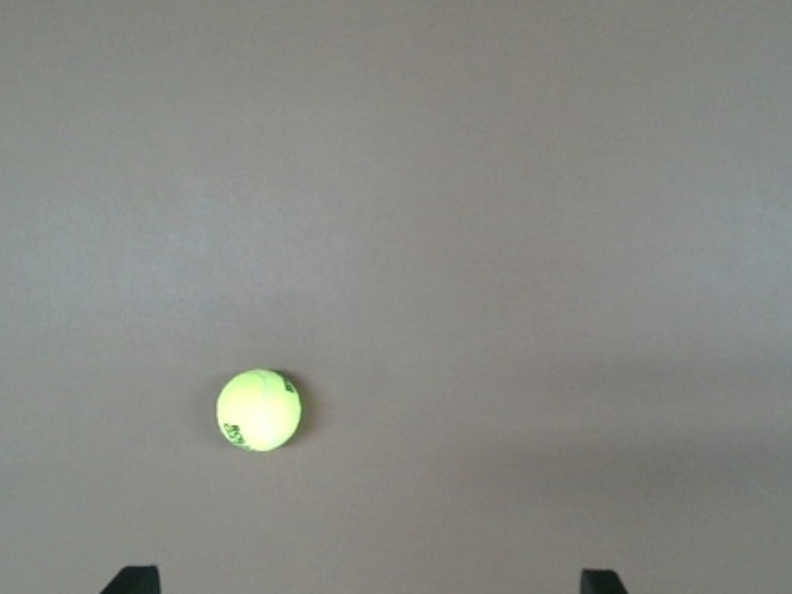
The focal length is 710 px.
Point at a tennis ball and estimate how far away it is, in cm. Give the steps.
Position in the image: (259, 407)
Opposite edges: (217, 409), (299, 409)
Size in the image = 299 − 217 = 82 px
True size ≈ 6.6 cm
Depth = focal length × true size / size in the image = 710 × 6.6 / 82 = 57.1 cm
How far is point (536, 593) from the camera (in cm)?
63.6
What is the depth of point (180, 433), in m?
0.63
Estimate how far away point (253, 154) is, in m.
0.61
